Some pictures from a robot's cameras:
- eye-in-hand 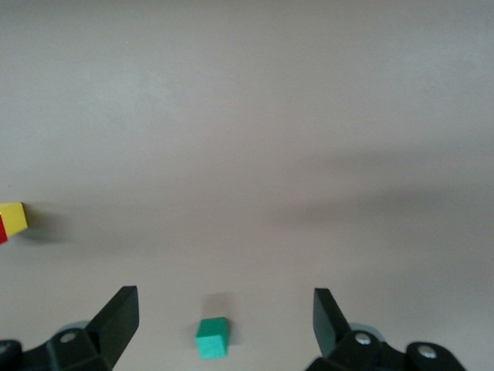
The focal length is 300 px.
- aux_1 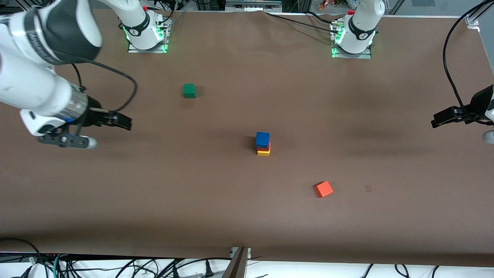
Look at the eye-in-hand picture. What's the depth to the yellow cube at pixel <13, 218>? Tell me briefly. The yellow cube at pixel <13, 218> sits about 520mm away.
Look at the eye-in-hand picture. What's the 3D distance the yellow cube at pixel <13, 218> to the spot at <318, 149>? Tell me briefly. approx 542mm
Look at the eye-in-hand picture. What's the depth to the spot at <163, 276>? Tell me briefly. The depth is 562mm.
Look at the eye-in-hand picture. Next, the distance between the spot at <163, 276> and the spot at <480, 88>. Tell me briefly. 619mm or so.
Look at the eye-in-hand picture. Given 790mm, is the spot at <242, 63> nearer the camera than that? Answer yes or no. Yes.
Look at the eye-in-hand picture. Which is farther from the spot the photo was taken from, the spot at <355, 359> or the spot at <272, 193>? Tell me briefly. The spot at <272, 193> is further away.
